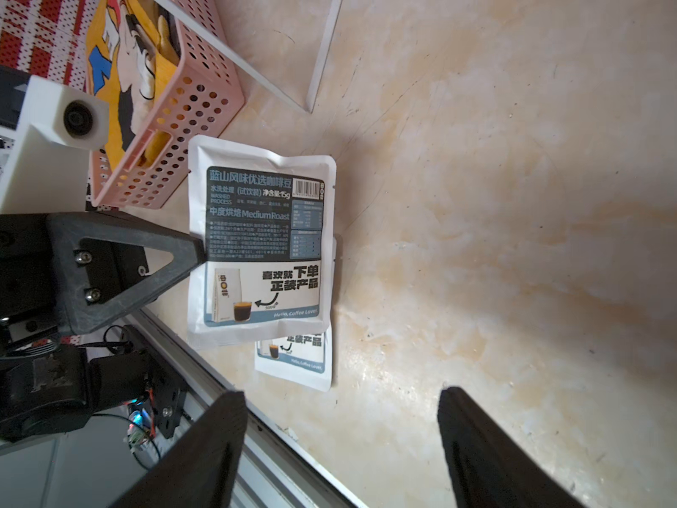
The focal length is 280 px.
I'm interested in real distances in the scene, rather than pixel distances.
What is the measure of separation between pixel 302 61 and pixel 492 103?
20.9 cm

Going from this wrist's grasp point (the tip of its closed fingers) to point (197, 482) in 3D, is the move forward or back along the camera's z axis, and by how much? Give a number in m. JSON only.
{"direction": "back", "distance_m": 0.024}

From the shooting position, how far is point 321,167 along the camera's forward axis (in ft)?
0.69

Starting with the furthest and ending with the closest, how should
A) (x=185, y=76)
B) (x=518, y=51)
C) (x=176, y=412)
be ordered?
(x=176, y=412) > (x=185, y=76) > (x=518, y=51)

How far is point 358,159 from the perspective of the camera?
0.836 ft

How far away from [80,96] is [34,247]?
0.288 feet

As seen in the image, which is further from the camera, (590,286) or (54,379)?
(54,379)

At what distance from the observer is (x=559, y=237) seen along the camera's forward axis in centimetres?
16.9

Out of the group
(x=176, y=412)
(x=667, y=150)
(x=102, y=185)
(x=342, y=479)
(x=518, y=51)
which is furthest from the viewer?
(x=102, y=185)

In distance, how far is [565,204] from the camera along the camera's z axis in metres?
0.17

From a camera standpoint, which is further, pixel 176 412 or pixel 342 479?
pixel 176 412

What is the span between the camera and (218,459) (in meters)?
0.08

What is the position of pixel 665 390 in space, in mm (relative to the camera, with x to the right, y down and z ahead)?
(161, 63, 140)

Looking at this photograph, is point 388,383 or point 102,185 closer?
point 388,383

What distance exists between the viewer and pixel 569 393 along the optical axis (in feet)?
0.53

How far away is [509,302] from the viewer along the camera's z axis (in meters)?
0.18

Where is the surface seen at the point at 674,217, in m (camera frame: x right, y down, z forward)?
(0.171, -0.017, 0.144)

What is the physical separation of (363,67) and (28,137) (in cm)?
24.4

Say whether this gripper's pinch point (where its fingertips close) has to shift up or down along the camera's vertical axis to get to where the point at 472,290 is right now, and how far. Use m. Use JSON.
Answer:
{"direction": "up", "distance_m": 0.027}

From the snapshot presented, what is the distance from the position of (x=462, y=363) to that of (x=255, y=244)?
6.19 inches

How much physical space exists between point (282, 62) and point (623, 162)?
1.061 ft

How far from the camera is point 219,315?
18.6 cm

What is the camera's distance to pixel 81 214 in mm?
168

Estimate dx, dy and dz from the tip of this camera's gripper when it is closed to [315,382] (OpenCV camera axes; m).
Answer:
(-0.021, 0.057, 0.159)

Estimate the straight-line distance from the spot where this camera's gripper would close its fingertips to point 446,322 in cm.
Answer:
12.8

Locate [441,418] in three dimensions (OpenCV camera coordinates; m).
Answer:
(0.034, 0.050, 0.094)

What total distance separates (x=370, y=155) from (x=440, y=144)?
0.196 feet
